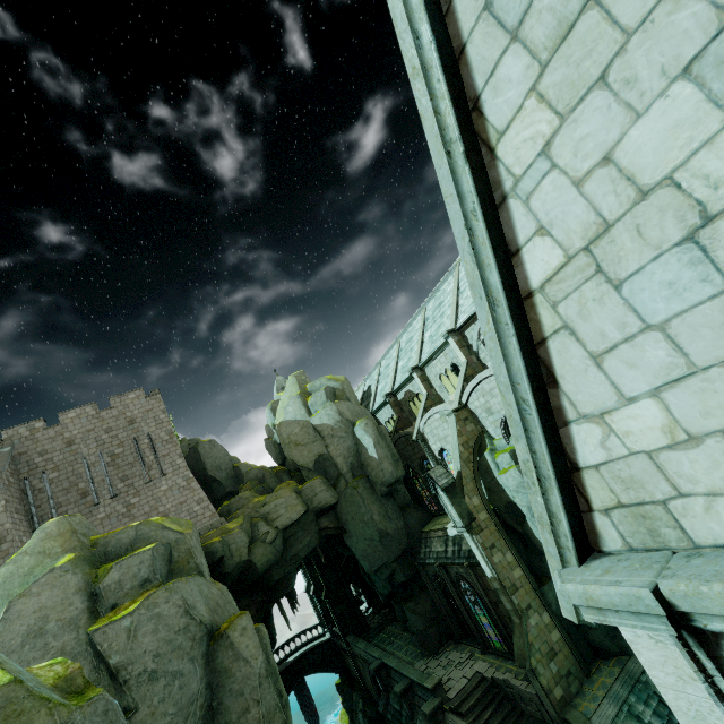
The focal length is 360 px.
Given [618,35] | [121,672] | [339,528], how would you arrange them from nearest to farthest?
1. [618,35]
2. [121,672]
3. [339,528]

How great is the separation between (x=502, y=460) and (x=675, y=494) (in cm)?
2056

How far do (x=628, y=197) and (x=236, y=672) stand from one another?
18.4 m

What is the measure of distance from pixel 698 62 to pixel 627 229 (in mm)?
756

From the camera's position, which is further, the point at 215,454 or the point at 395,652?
the point at 215,454

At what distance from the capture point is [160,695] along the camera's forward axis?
41.2 ft

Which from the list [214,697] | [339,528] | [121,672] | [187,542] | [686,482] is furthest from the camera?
[339,528]

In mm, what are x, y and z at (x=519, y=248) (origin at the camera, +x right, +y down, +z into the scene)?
(1182, -851, 2711)

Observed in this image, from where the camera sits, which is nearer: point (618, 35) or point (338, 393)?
point (618, 35)

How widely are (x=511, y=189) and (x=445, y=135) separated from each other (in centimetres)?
66

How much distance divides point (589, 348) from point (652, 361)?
0.36 meters

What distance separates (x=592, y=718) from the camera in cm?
1620

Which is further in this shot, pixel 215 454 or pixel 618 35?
pixel 215 454

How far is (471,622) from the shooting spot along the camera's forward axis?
2359cm

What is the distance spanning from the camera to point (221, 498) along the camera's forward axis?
36.1 meters

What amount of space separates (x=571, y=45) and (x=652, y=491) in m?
2.83

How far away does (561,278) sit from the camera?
252cm

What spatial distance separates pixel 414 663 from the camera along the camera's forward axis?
26.5 meters

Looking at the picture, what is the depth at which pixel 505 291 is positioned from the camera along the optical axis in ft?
8.96

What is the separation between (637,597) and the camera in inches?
90.9

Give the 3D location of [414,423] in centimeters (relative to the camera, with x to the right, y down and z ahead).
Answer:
(449, 527, 3092)

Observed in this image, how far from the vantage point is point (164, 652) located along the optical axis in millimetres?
13125

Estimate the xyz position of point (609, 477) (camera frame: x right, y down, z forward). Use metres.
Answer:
(1.83, 0.86, 2.69)
